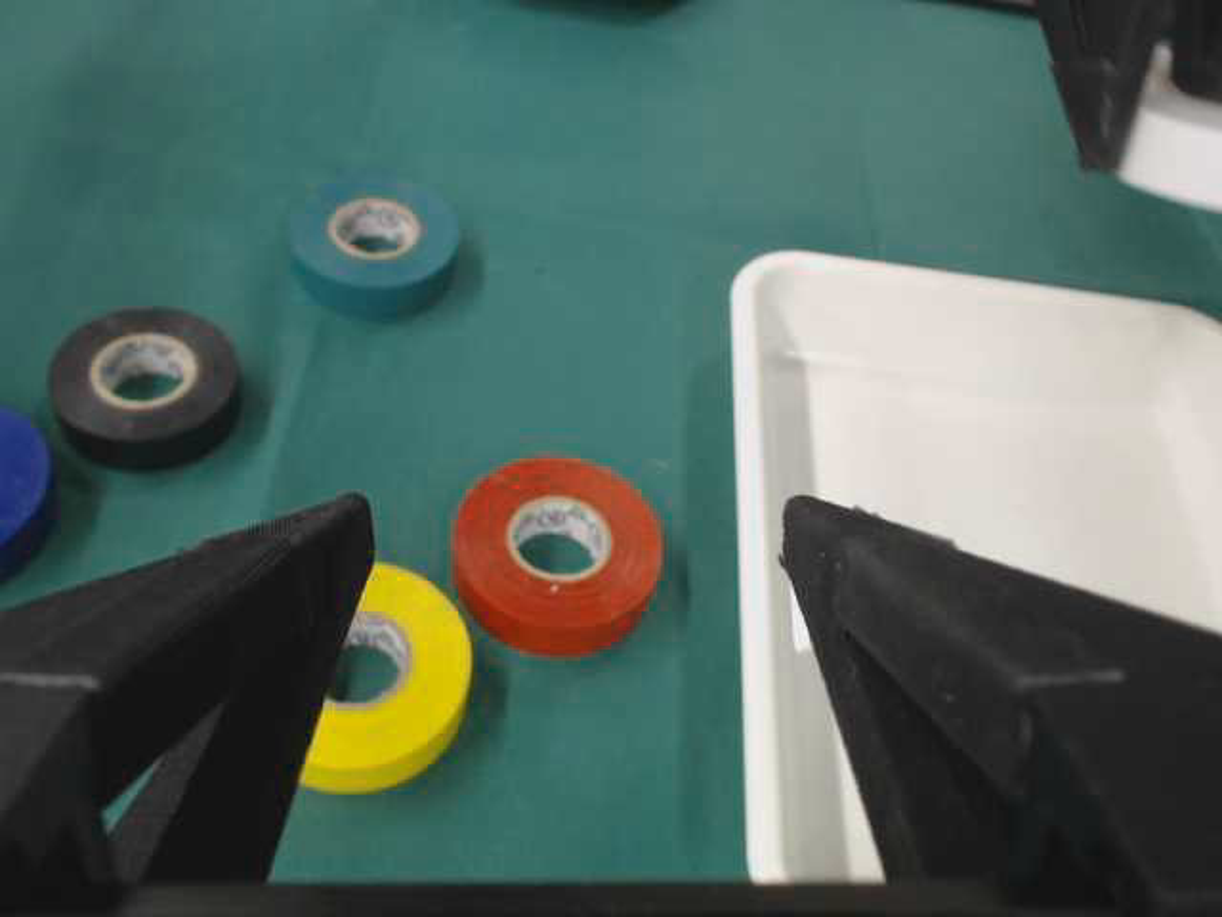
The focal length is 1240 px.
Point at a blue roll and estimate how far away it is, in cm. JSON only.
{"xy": [375, 237], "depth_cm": 51.8}
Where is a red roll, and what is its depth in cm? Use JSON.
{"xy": [545, 612], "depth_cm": 40.4}
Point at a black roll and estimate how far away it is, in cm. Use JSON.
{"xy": [125, 430], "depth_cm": 42.5}
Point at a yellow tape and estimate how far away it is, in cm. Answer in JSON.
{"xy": [371, 746], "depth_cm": 36.5}
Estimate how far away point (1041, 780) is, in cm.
8.5
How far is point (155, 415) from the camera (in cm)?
43.1
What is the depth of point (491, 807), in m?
0.38
